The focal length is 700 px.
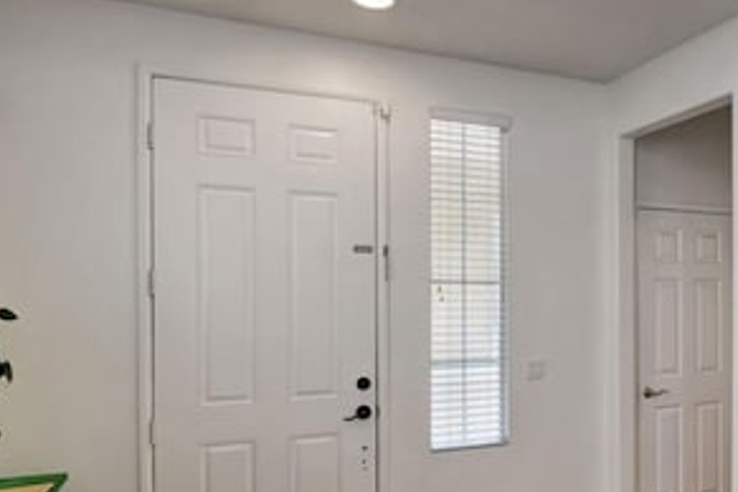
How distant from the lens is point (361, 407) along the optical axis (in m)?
3.24

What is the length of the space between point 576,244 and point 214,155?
183 centimetres

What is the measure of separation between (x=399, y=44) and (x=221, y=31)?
0.77 m

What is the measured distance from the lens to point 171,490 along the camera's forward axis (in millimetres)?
3034

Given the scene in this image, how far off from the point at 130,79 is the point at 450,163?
1.41 metres

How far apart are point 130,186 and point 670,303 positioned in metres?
2.80

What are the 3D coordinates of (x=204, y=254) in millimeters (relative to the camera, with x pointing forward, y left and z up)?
(3070, 647, -34)

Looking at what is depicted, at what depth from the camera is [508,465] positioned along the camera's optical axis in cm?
347

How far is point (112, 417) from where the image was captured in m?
2.98

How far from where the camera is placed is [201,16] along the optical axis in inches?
122

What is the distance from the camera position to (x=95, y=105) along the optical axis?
2990 mm

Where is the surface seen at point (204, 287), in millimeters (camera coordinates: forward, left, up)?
(3068, 646, -170)

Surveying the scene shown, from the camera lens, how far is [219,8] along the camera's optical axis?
3.00m

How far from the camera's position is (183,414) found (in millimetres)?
3048

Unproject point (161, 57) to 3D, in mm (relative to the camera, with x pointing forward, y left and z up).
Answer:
(3056, 814, 776)

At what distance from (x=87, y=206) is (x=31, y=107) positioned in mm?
414

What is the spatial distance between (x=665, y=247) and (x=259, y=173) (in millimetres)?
2232

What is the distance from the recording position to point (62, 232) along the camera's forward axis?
9.67 feet

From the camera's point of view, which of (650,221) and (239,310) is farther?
(650,221)
